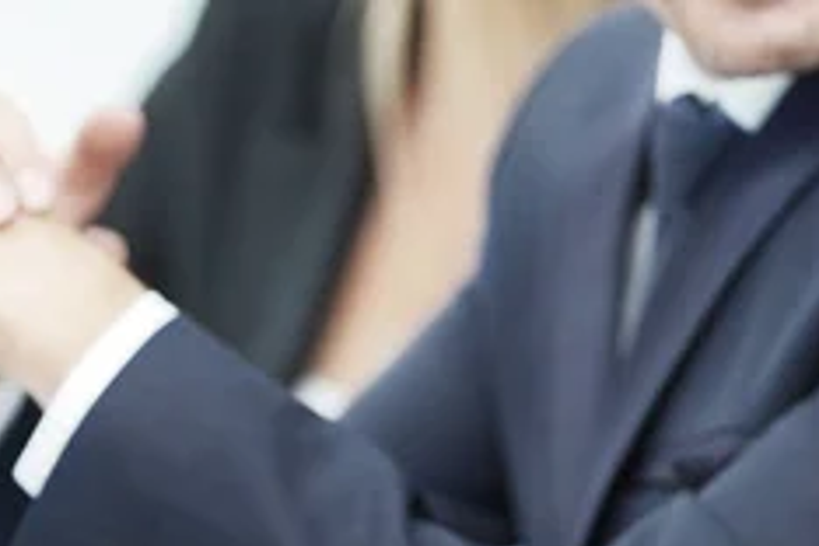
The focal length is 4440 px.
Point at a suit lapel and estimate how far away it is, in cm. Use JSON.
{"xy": [726, 253], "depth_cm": 195.7}
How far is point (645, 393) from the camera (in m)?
1.970
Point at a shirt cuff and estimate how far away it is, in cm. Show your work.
Location: (89, 390)
Edges: (19, 484), (159, 295)
Apparent span = sqrt((159 - 19)**2 + (484 - 295)**2) = 235 px
Actual span ~ 9.0 cm
Depth = focal length * actual span / apparent span = 4440 * 9.0 / 235 = 170.0 cm
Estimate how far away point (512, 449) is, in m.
2.093
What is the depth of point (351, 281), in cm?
240.8
